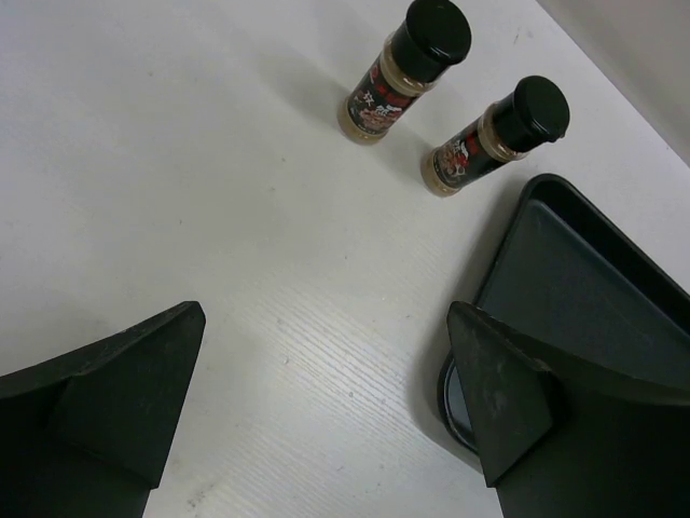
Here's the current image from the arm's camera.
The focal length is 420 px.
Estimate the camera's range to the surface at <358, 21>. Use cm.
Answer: 33.9 centimetres from the camera.
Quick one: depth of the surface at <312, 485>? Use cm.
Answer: Close to 25.3 centimetres.
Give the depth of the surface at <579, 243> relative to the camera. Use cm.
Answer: I'd say 38.6 centimetres.
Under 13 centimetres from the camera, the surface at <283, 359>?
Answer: no
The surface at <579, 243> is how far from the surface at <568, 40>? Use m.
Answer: That's roughly 0.227 metres.
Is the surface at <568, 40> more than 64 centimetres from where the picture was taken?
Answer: no
